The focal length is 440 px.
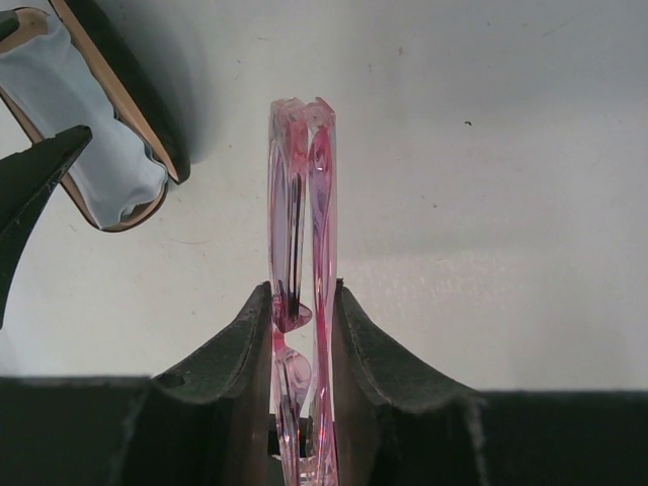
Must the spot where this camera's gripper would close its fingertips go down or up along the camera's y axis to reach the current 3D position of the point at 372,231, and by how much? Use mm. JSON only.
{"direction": "up", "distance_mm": 23}

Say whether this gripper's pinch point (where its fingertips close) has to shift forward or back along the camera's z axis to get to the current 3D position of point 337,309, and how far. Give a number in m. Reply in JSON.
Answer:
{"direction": "back", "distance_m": 0.032}

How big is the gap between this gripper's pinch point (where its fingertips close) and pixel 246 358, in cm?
6.7

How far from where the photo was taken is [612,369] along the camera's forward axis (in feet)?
0.710

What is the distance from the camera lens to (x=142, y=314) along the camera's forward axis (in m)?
0.362

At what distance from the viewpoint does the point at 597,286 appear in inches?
8.10

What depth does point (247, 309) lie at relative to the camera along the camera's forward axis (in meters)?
0.116

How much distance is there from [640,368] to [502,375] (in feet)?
0.204

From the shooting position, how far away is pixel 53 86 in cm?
28.6

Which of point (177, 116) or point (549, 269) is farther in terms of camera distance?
point (177, 116)

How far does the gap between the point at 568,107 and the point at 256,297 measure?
6.10 inches

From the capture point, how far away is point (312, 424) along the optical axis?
140 mm

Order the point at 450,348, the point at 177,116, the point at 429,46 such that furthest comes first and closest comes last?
1. the point at 177,116
2. the point at 450,348
3. the point at 429,46

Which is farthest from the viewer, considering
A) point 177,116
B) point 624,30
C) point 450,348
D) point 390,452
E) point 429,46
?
point 177,116

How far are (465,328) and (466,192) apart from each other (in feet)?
0.250

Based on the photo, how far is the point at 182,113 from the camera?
0.272 m

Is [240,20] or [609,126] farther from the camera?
[240,20]

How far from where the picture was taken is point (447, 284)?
23.7 centimetres

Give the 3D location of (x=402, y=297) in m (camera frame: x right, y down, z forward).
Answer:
(0.045, 0.031, 0.251)

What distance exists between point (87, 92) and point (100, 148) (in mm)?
39

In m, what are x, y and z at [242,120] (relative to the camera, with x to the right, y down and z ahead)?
(-0.048, -0.072, 0.256)

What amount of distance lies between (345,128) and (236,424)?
198mm

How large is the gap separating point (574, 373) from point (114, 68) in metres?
0.285

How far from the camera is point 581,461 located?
0.099ft

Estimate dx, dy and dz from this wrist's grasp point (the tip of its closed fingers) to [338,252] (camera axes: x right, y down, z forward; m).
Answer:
(0.015, -0.011, 0.110)

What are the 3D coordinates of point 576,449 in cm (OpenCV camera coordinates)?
(1.8, 1.4, 3.1)

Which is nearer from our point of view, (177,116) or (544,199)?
(544,199)
